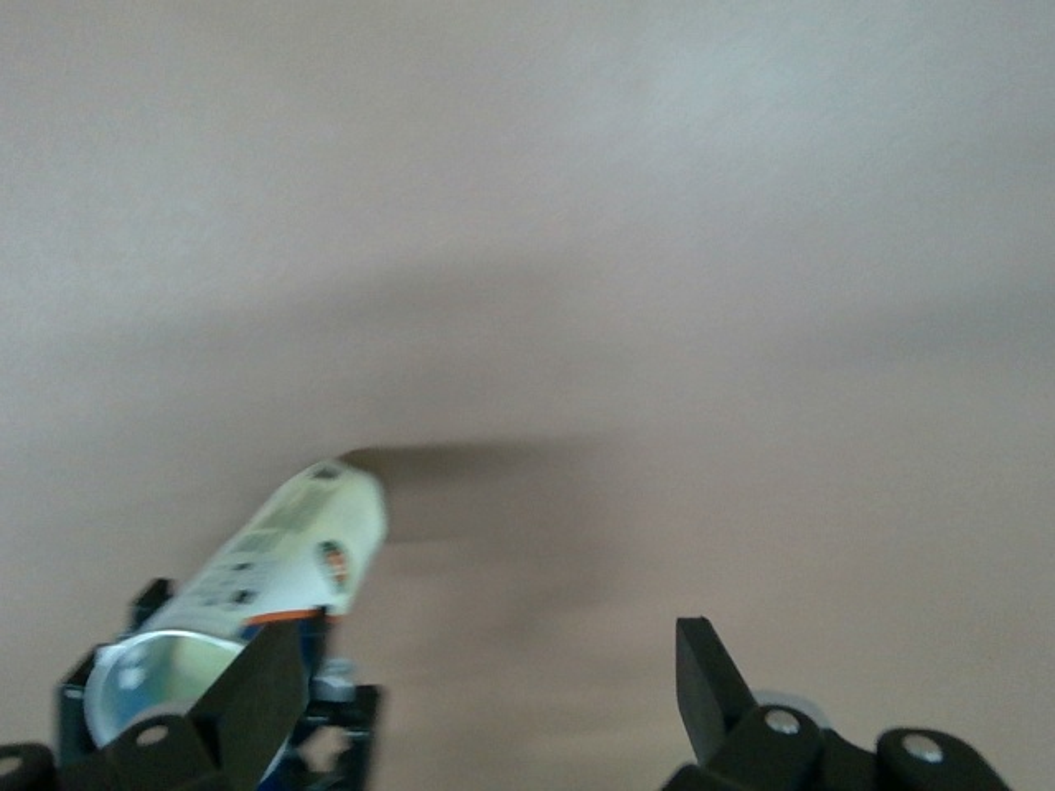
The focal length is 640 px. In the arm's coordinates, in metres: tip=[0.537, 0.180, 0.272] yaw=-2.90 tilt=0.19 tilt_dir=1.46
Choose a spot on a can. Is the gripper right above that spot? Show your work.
Can: at (302, 556)
Going straight down, the gripper lands at: (537, 372)
Error right in the picture ≈ -0.114 m
Error up in the picture ≈ -0.067 m
Picture right, in the arm's axes = (cos(yaw), sin(yaw)) = (cos(-2.90), sin(-2.90)) = (-0.971, -0.239)
Picture up, in the arm's axes = (-sin(yaw), cos(yaw)) = (0.239, -0.971)
Move = error right × picture right + error up × picture up = -0.114 × (-0.971, -0.239) + (-0.067) × (0.239, -0.971) = (0.095, 0.092) m
Goal = tip + move = (0.537, 0.180) + (0.095, 0.092) = (0.632, 0.272) m
Length of the move = √(0.095² + 0.092²) = 0.132 m
Lined up (within 0.02 m)? 0.132 ≥ 0.02, so no
